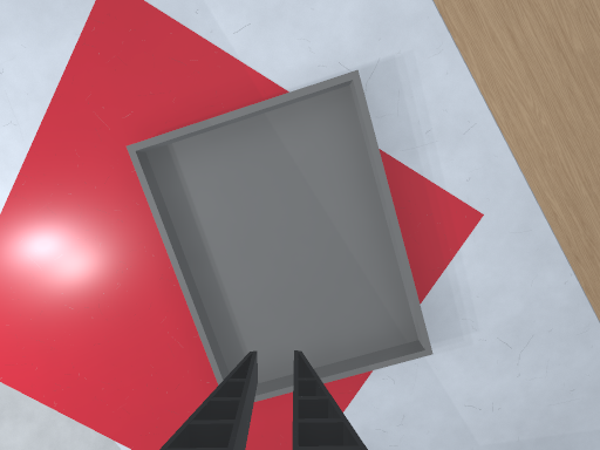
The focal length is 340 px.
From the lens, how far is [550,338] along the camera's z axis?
0.38 metres

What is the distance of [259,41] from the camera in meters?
0.33

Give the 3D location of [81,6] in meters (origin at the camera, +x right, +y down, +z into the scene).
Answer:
(-0.208, -0.208, 0.324)

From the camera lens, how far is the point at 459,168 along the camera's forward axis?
0.34m

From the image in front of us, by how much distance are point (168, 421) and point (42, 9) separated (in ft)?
1.49

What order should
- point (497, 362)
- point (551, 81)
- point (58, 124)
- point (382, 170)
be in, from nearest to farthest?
point (382, 170), point (58, 124), point (497, 362), point (551, 81)

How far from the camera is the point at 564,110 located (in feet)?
3.13

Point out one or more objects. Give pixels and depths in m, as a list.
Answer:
- tray [286,236]: 0.356 m

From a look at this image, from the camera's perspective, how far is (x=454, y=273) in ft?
1.19

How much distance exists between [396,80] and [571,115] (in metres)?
0.93

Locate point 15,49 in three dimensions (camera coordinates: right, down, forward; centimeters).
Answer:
(-27.7, -17.1, 33.2)

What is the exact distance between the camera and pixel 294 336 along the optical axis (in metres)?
0.38

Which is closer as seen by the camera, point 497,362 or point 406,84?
point 406,84

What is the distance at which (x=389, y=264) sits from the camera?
36.0 cm

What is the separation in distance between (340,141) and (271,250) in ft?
0.43

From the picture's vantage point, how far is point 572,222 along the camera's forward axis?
3.303 feet

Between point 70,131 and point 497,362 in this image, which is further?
point 497,362

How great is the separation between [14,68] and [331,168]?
0.33 meters
